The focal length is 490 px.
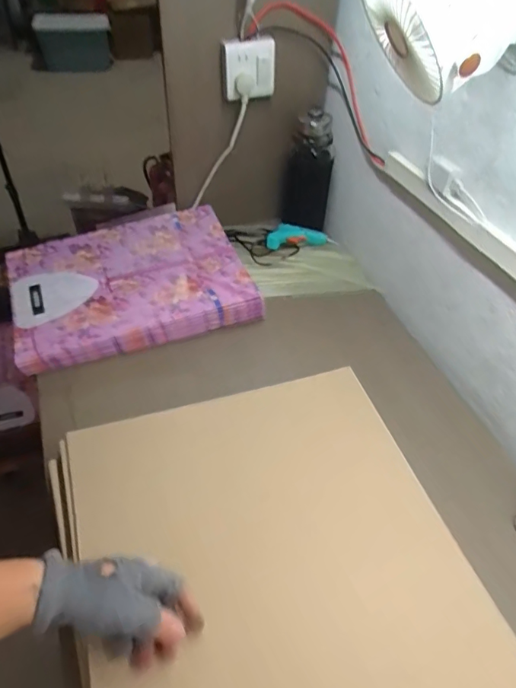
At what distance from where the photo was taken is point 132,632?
415 mm

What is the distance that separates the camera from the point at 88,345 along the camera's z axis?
750 mm

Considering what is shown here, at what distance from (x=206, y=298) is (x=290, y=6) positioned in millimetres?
492

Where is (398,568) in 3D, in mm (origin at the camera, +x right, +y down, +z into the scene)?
(169, 271, 592)

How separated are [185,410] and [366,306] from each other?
394 mm

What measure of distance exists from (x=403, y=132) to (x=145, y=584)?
682mm

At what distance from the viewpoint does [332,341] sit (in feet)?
2.878

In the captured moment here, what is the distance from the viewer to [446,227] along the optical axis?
71.8 cm

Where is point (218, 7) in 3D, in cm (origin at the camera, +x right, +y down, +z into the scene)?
(-6.1, -52.3, 76.4)

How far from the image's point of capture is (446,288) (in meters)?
0.742

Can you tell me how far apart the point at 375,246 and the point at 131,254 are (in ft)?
1.460

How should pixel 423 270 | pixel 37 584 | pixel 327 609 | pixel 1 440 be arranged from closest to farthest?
pixel 37 584 < pixel 327 609 < pixel 423 270 < pixel 1 440

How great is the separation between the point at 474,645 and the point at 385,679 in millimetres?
105

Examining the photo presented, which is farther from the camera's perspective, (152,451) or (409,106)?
(409,106)

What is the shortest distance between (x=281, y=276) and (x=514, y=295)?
0.425 meters

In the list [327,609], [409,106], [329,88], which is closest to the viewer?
[327,609]

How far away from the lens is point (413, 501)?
609 millimetres

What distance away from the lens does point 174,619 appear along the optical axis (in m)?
0.447

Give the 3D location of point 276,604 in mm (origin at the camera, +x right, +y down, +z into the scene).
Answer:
(23, 318, 599)

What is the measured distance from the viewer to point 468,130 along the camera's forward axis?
647 mm

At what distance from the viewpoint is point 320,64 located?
0.876 m

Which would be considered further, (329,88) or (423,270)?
(329,88)

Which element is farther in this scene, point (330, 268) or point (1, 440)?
point (1, 440)
